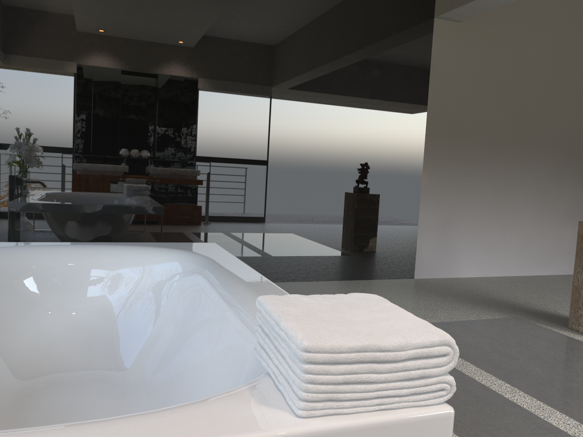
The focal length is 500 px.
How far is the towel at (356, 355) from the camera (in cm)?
100.7
